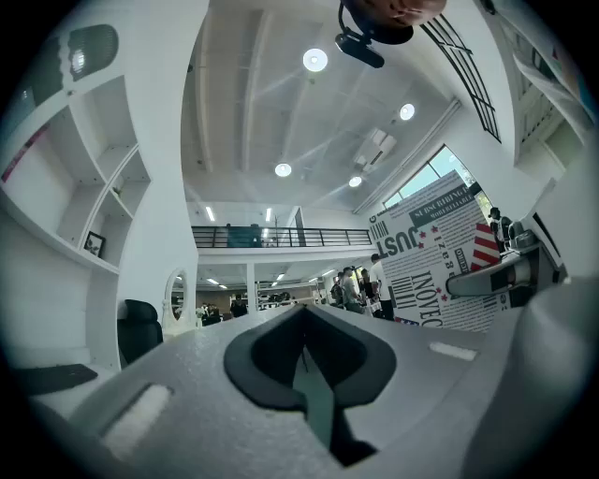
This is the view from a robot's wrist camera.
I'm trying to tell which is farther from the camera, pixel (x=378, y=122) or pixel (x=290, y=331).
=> pixel (x=378, y=122)
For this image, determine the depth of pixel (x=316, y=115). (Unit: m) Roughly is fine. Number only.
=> 3.4
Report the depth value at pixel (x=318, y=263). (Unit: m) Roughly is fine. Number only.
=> 4.5
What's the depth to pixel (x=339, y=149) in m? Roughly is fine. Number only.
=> 4.3
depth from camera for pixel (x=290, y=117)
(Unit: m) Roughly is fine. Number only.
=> 3.4
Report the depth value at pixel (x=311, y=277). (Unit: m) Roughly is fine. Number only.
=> 5.3
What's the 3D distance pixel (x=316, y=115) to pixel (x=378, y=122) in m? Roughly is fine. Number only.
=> 2.0
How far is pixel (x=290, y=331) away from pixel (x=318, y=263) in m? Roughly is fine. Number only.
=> 4.5
